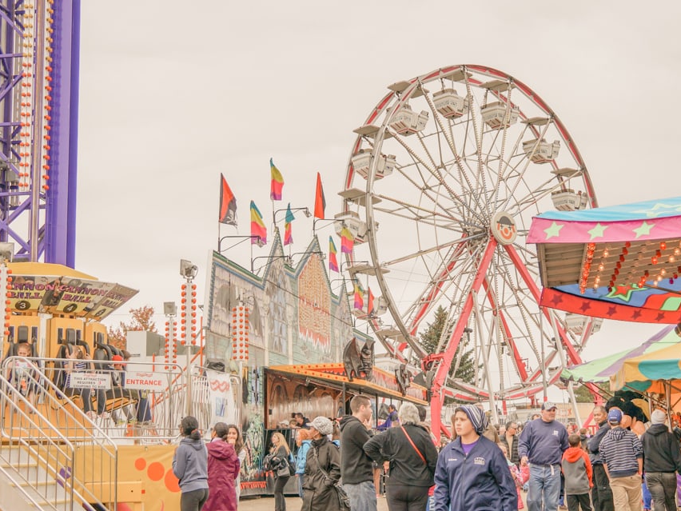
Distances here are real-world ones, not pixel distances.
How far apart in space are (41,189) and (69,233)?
1149 mm

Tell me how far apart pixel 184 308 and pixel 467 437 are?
9717 mm

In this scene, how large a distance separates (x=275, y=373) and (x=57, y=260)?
685 centimetres

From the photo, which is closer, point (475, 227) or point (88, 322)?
point (88, 322)

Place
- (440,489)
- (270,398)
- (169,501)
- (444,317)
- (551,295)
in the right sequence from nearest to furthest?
(440,489) → (551,295) → (169,501) → (270,398) → (444,317)

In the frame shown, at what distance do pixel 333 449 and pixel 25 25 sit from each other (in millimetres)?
14717

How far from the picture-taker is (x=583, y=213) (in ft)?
21.2

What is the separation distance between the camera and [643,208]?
640 centimetres

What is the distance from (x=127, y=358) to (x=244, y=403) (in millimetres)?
3764

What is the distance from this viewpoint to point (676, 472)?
12246 mm

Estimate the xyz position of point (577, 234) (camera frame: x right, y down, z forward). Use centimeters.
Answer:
(158, -14, 620)

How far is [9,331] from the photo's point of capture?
61.5 feet

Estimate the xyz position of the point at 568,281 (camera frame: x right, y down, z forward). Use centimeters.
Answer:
(215, 24, 874)

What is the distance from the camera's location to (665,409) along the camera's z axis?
694 inches

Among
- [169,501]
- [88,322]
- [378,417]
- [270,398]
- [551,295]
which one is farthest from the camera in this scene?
[378,417]

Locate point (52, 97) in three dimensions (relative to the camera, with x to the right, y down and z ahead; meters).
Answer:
(-6.35, -3.47, 20.90)

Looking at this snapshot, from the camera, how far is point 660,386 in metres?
16.6

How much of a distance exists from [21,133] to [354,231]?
9991 millimetres

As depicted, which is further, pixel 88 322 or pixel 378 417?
pixel 378 417

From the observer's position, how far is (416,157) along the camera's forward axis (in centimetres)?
2779

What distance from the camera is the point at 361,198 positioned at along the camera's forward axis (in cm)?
2701

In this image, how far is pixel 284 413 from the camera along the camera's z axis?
25.9 metres
